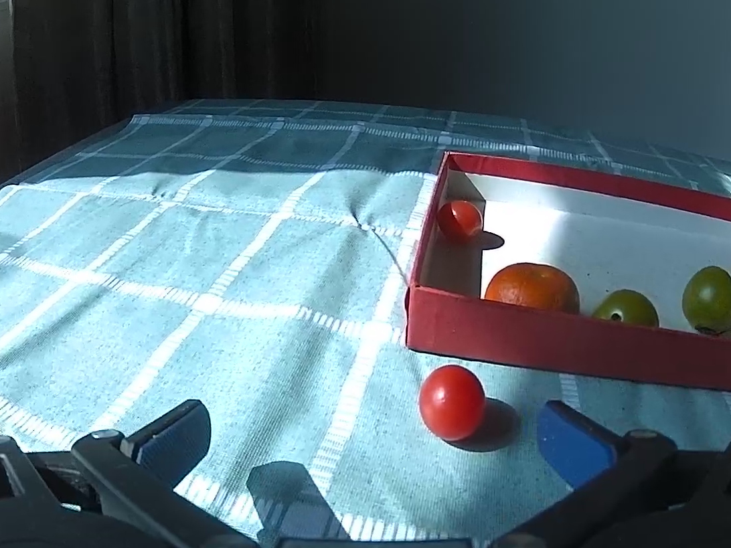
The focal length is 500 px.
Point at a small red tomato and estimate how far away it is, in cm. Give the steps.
Pixel: (453, 395)
Endpoints: (451, 364), (451, 441)
Apparent size = 441 - 364 = 77 px
Real size ≈ 2.8 cm
Depth = focal length × real size / apparent size = 500 × 2.8 / 77 = 18.2 cm
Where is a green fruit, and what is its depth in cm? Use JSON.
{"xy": [709, 298], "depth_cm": 22.0}
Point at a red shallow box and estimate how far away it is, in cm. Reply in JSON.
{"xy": [616, 231], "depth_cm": 33.4}
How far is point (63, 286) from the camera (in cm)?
25.3
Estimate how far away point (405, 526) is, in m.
0.147
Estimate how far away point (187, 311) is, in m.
0.241
